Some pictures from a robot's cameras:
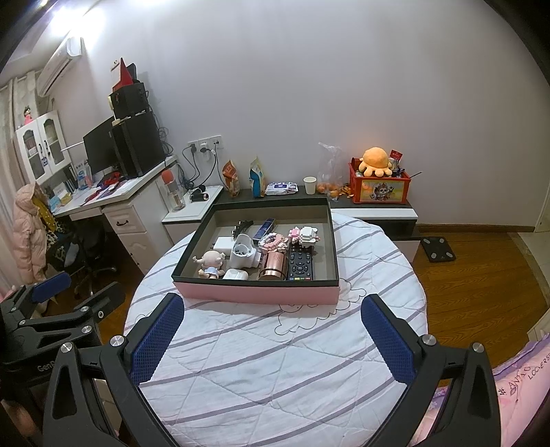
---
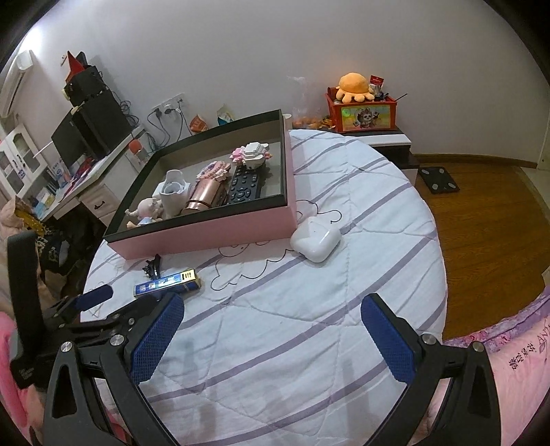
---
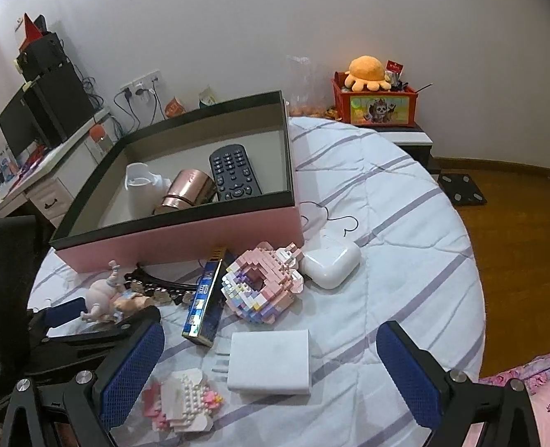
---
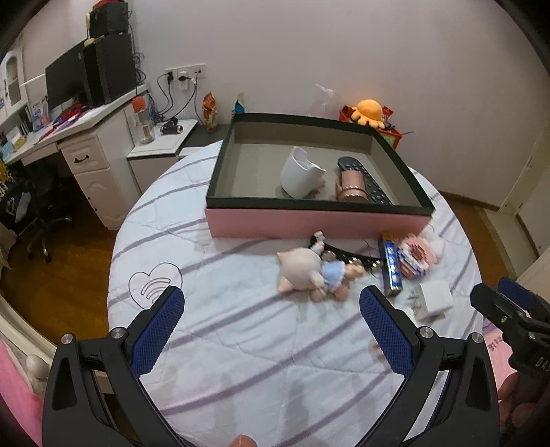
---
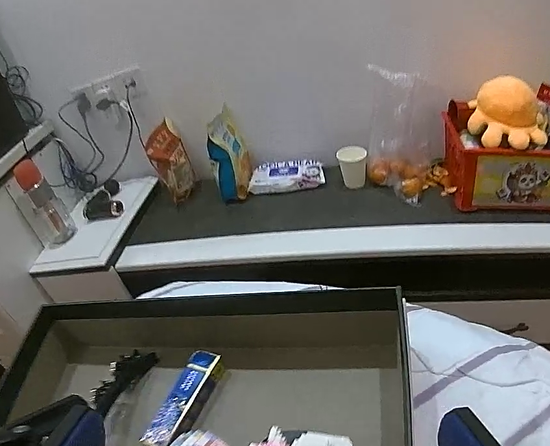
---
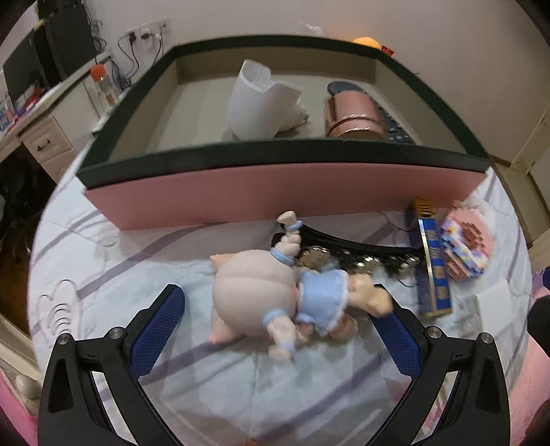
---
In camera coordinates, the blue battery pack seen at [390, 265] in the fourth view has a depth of 0.206 meters.
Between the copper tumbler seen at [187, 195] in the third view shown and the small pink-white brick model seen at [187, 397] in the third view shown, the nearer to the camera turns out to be the small pink-white brick model.
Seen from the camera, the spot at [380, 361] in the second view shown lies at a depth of 0.128 meters.
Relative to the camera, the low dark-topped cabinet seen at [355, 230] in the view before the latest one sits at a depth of 0.854 meters.
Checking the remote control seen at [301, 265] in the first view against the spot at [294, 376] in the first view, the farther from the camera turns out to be the remote control seen at [301, 265] in the first view.
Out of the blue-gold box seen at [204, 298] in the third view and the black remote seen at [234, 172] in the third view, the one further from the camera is the black remote.
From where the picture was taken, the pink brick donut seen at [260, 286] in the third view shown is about 0.172 meters away.
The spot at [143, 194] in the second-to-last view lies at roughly 1.123 meters from the camera.
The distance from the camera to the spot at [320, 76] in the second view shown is 0.850 meters.
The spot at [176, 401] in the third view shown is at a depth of 0.117 meters.
